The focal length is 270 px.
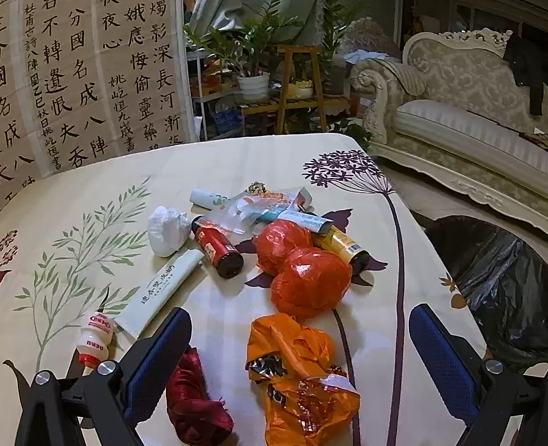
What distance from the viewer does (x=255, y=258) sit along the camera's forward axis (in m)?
0.23

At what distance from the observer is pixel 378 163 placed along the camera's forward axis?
1680 millimetres

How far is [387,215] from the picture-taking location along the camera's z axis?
0.856ft

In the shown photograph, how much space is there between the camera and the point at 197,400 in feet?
0.37

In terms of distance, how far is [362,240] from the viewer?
23.6 centimetres

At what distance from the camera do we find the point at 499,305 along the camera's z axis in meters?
0.29

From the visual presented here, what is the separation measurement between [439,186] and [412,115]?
49.7 centimetres

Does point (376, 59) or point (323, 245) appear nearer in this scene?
point (323, 245)

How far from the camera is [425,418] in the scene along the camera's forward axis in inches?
4.30

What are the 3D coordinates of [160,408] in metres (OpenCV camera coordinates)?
(-0.075, 0.113, 0.128)

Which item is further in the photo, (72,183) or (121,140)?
(121,140)

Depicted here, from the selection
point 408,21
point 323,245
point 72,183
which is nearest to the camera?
point 323,245

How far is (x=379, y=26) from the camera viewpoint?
296.8cm

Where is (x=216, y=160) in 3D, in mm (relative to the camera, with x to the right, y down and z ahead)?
(-87, -94, 390)

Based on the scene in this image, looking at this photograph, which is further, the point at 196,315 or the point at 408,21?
the point at 408,21

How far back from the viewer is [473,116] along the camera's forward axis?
120.3 cm

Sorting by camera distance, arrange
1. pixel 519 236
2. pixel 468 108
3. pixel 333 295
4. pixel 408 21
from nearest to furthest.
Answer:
pixel 333 295 → pixel 519 236 → pixel 468 108 → pixel 408 21

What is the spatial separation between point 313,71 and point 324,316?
3.995 ft

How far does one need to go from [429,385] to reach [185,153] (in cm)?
44.5

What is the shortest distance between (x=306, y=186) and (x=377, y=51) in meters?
3.57

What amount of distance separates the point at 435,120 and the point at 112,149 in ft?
5.09

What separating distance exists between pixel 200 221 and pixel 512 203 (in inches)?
63.69

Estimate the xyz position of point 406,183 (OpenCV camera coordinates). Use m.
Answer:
(0.804, -0.248, 1.495)
